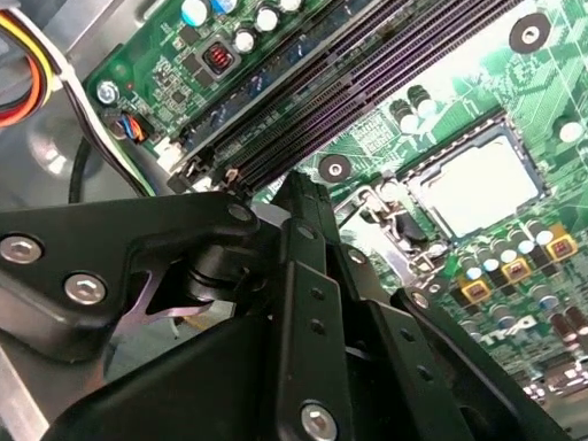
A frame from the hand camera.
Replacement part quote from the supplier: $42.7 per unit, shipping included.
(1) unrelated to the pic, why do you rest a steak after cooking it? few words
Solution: So it keeps its juices
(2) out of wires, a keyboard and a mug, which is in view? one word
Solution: Wires
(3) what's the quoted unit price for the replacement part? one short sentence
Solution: The quoted price is $42.7 per unit.
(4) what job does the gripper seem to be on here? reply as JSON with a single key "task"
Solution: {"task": "working on a computer motherboard"}
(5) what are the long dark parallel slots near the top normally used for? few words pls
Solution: Holding RAM modules
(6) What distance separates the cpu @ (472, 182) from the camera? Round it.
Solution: 0.17 m
